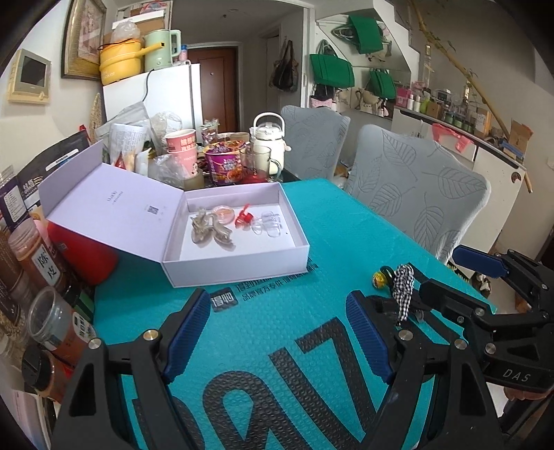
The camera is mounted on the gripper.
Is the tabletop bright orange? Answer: No, it's teal with black markings.
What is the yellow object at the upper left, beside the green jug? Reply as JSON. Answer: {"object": "yellow pot"}
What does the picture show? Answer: A black gripper reaches over a teal table holding an open box of small clips, with jars, tubs and a kettle around it in a cluttered room.
Give me the range from the camera to the open lavender box near (239, 258). Answer: 28 centimetres.
Which one is less deep in the scene, the point near (225, 166) or pixel (98, 278)? Answer: Pixel (98, 278).
What's the additional depth of the red clip near (244, 216) compared with the black-and-white checkered hair clip near (403, 287)? Answer: 16 centimetres.
